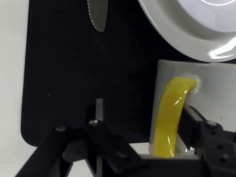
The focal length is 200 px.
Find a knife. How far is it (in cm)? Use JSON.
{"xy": [98, 7], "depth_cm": 18.7}
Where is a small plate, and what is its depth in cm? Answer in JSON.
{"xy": [219, 13], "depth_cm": 20.9}
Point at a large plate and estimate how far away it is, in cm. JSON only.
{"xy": [205, 47], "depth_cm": 21.2}
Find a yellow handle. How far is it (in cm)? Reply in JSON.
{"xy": [169, 118], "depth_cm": 16.4}
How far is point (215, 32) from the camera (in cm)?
20.7
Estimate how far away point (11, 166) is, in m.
0.187
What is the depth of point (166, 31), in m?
0.189
